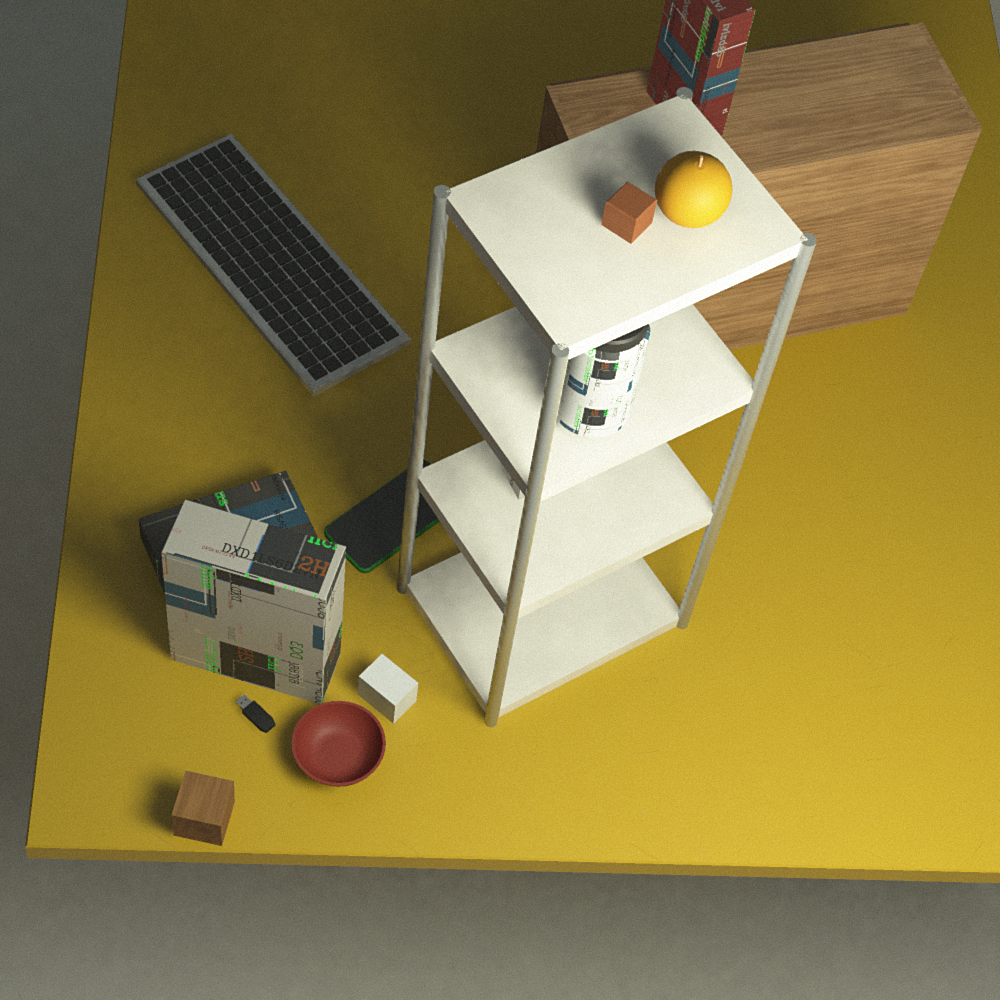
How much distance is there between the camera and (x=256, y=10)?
2590 mm

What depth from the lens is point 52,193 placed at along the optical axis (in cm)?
349.5

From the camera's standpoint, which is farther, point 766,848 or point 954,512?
point 954,512

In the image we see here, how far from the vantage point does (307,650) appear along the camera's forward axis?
200.2cm

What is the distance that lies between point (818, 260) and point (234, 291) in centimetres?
64.2

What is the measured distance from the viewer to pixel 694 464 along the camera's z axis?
2.283m

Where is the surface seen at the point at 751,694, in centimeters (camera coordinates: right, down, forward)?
(25.5, 19.7, 213.7)

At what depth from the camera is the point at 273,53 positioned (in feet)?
8.380

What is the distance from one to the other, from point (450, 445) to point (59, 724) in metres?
0.515

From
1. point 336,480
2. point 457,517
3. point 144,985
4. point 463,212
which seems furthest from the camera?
point 144,985

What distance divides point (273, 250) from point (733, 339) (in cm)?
52.6

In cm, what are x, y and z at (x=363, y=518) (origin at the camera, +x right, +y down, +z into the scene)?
(-14.2, 1.9, 219.9)

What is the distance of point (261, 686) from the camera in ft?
6.861

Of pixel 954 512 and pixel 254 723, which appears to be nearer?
pixel 254 723

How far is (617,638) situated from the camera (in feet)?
7.016

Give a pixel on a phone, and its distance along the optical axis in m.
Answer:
(378, 524), 2.197 m

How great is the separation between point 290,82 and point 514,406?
2.928ft

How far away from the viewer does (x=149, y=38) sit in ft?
8.365

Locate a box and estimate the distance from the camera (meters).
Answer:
(701,54), 2.022 meters
